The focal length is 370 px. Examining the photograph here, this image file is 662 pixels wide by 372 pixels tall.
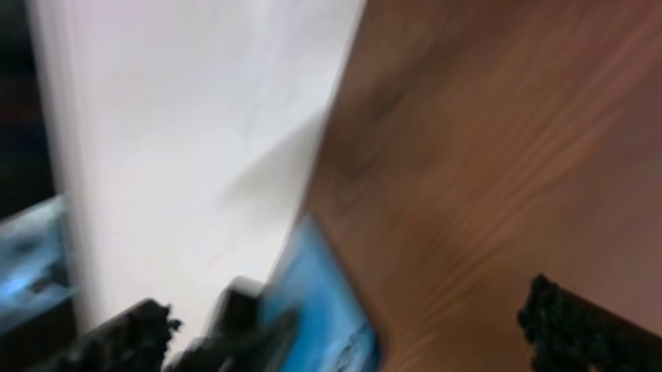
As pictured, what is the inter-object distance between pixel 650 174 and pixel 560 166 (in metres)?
0.069

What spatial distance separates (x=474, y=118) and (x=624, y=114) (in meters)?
0.142

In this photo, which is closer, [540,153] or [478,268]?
[540,153]

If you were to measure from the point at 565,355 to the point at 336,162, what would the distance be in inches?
22.23

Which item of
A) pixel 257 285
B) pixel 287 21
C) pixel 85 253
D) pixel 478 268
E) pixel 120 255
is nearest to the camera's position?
pixel 478 268

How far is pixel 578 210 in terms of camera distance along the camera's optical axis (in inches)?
14.00

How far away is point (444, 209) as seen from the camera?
475 millimetres

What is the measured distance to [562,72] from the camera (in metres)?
0.350

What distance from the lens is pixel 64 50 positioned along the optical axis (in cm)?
38.0

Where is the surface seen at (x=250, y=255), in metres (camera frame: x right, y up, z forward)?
(-0.163, -0.140, 0.750)

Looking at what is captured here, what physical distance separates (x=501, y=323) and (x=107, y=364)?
1.498 ft

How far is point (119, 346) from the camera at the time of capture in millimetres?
80

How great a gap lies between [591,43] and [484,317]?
31.9 cm

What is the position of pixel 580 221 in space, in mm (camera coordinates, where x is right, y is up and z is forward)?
(243, -35, 355)

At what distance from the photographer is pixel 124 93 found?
1.386ft

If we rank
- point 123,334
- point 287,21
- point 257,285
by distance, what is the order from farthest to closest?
point 257,285, point 287,21, point 123,334

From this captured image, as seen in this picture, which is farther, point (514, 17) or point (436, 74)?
point (436, 74)

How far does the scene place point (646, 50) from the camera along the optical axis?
301 millimetres

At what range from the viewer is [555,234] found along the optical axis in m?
0.375

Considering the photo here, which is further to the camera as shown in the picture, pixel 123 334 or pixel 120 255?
pixel 120 255

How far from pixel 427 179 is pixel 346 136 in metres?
0.169

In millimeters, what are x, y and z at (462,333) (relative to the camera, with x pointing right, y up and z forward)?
(174, -194, 481)

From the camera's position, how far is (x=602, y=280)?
1.140ft
